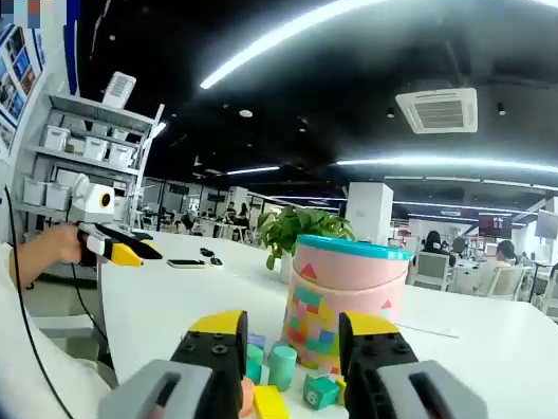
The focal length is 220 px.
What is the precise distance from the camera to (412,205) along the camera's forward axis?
17.764 feet

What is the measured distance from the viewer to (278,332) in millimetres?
389

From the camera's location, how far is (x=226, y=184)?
20.669ft

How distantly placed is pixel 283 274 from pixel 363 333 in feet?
2.478

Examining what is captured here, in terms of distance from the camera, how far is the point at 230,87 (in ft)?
9.043

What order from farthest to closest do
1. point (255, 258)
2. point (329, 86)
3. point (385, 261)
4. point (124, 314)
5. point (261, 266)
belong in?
1. point (329, 86)
2. point (255, 258)
3. point (261, 266)
4. point (124, 314)
5. point (385, 261)

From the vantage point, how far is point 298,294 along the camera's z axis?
0.316 m

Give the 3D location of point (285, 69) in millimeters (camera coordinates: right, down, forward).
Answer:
(70, -1655, 2249)

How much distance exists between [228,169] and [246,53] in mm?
4374

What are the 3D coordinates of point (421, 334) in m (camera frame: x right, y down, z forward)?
(0.336, 0.297, 0.385)

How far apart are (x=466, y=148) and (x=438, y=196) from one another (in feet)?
9.715

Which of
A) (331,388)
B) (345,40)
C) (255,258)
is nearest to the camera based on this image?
(331,388)

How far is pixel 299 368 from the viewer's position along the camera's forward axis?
0.270m

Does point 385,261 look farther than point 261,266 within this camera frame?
No

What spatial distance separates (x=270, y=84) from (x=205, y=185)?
440.0 cm

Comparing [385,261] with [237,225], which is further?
[237,225]

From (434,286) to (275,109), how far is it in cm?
329.7

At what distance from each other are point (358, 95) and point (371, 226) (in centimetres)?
337.0

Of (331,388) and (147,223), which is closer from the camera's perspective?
(331,388)

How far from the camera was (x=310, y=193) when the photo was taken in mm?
5817

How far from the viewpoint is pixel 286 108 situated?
3.084 meters

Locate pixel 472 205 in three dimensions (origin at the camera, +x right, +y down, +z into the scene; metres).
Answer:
(5.346, -0.135, 4.400)

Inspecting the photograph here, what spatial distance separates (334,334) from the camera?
26.5cm
